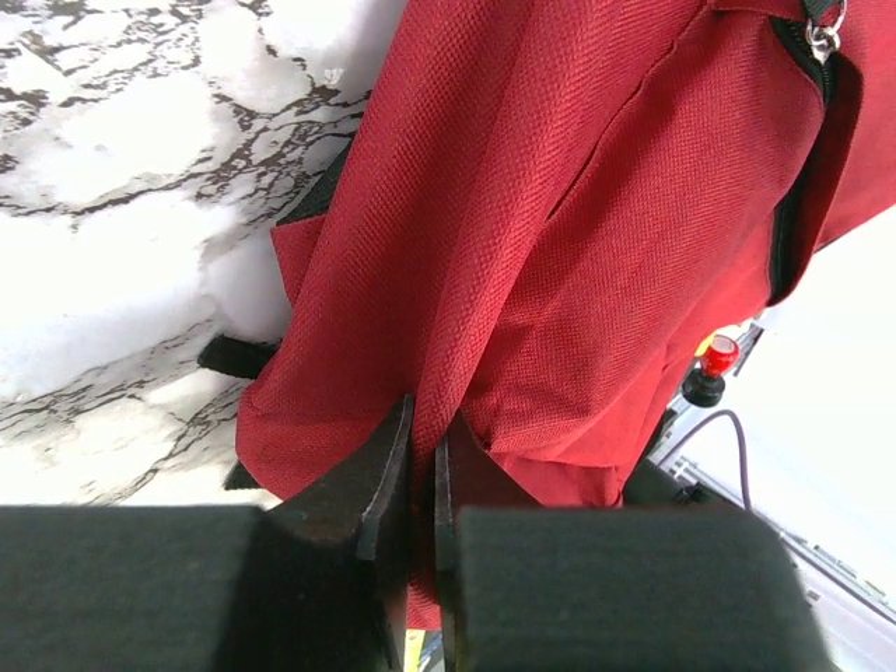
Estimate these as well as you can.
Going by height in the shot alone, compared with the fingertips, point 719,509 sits lower.
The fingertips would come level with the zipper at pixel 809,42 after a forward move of 3.0 inches.
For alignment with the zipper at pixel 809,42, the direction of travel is right.
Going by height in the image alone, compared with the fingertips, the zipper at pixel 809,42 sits higher.
